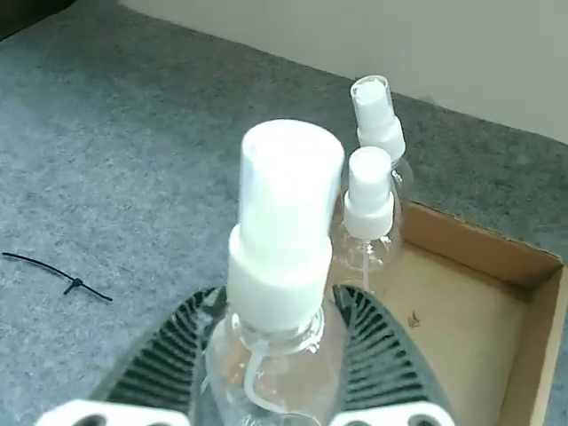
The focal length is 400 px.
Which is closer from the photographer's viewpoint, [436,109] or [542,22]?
[542,22]

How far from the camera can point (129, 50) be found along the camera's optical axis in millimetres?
484

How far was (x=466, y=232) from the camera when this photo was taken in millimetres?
266

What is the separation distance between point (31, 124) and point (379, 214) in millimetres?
401

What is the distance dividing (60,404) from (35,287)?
9.4 centimetres

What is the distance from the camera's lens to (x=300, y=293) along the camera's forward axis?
96mm

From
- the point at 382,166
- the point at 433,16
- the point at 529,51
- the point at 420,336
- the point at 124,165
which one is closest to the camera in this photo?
the point at 382,166

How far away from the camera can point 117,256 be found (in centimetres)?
31.2

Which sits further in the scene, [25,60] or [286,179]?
[25,60]

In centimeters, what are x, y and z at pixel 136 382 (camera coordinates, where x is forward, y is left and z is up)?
(8.0, 3.1, -3.4)

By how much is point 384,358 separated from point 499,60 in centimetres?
32.7

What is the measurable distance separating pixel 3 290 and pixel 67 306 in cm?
5.6

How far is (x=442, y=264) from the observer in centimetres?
28.9

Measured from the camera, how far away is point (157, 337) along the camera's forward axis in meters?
0.093

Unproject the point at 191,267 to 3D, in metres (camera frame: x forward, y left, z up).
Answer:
(0.302, 0.078, -0.041)

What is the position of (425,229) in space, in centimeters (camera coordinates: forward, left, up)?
(28.3, -9.3, -1.1)

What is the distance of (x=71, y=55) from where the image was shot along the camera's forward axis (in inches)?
19.08

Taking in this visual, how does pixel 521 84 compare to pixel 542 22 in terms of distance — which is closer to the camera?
pixel 542 22

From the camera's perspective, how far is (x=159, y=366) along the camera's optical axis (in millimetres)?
86

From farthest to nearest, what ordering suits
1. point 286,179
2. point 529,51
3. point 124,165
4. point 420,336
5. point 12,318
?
point 124,165 → point 529,51 → point 12,318 → point 420,336 → point 286,179

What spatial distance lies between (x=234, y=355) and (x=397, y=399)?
4.4cm

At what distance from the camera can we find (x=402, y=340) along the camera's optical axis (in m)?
0.095

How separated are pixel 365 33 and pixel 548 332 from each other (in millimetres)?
296
